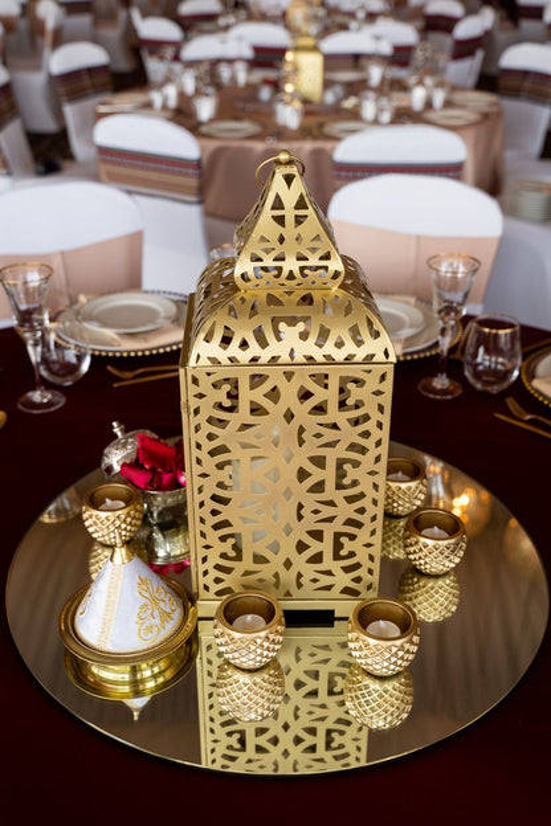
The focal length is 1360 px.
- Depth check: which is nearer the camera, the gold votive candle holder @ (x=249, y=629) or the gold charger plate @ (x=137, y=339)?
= gold votive candle holder
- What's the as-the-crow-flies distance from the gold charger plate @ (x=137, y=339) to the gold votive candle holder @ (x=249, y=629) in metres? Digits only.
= 0.75
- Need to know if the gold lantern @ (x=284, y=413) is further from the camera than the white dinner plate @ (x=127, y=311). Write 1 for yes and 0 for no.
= 0
